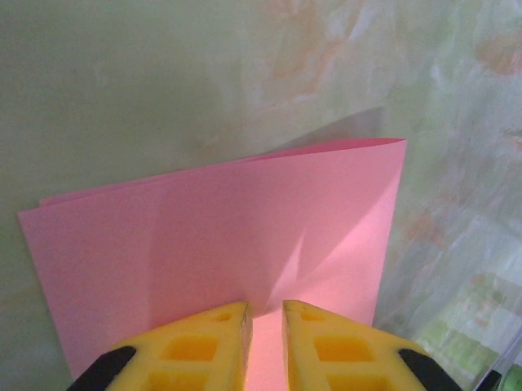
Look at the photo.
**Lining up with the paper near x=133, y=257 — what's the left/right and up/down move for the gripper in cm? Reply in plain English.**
Depth aside, aligning with the paper needs a move of 2.7 centimetres left and 2.9 centimetres up.

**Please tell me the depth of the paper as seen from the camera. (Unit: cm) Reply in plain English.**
The depth at the paper is 6.6 centimetres.

